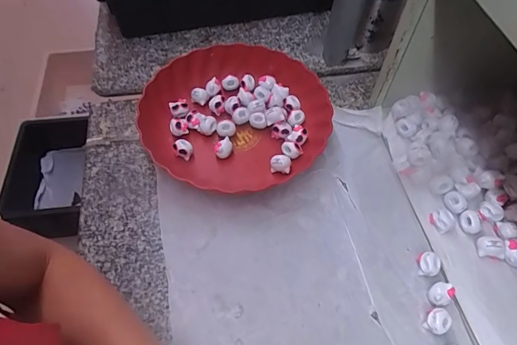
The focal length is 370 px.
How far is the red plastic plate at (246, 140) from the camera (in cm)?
50.7
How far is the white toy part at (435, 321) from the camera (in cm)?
37.5
